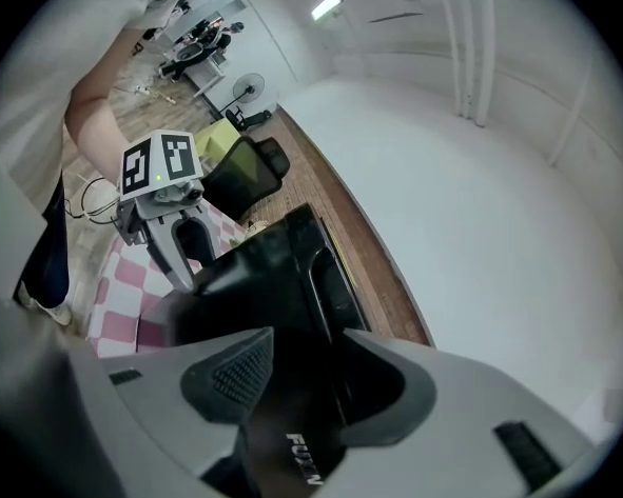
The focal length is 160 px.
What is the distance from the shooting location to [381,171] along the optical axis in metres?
0.97

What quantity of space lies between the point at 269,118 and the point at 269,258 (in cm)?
446.3

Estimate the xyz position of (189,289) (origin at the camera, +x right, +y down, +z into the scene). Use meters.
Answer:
(-0.139, 0.045, 0.152)

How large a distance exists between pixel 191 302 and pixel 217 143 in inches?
55.51

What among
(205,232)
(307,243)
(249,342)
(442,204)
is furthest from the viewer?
(442,204)

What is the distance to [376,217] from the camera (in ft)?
2.77

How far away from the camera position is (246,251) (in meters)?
0.14

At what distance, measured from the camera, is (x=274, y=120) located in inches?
113.17

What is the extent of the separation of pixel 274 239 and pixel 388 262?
840 mm

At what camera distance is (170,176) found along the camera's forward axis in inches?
5.15

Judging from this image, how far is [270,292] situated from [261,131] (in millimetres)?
3817

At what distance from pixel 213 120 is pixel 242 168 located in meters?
3.57

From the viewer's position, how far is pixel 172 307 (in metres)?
0.15

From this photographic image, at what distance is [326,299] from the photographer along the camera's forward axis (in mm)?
109

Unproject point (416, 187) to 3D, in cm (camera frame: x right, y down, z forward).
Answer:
(62.2, -36.2, 81.3)

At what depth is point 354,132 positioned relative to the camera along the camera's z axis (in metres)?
1.28

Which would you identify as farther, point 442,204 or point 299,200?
point 299,200

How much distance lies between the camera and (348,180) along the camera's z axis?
3.438ft

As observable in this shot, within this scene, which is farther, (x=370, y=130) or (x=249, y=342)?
(x=370, y=130)

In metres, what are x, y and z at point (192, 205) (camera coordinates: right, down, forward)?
(-0.167, -0.062, 0.189)

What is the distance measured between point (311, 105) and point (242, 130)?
179.6cm

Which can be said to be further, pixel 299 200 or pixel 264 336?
pixel 299 200

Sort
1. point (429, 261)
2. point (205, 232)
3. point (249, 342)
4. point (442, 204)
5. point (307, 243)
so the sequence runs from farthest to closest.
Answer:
1. point (442, 204)
2. point (429, 261)
3. point (205, 232)
4. point (307, 243)
5. point (249, 342)
